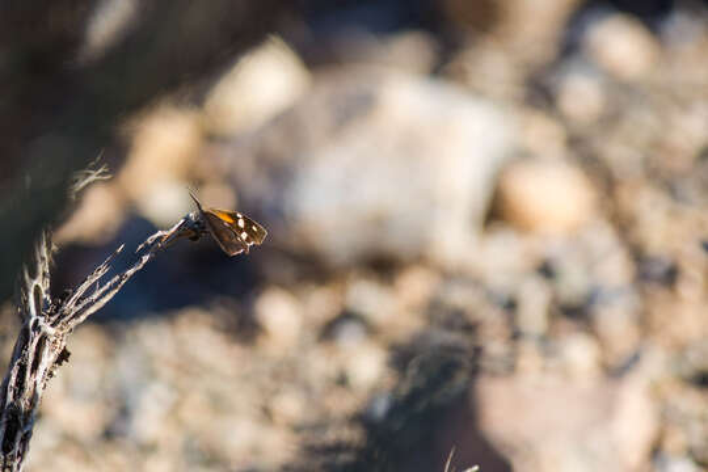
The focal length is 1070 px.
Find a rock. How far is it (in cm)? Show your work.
Location: (376, 168)
Endpoints: (235, 181), (508, 155)
Size in the image = √((508 - 235)² + (181 - 155)²) = 274 px
Actual size ≈ 17.0 cm
Distance from the camera = focal length · actual size / size in the image = 1070 · 17.0 / 274 = 66.4 cm
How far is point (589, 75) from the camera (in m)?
0.843
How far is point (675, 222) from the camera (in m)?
0.672
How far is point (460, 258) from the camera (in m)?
0.678
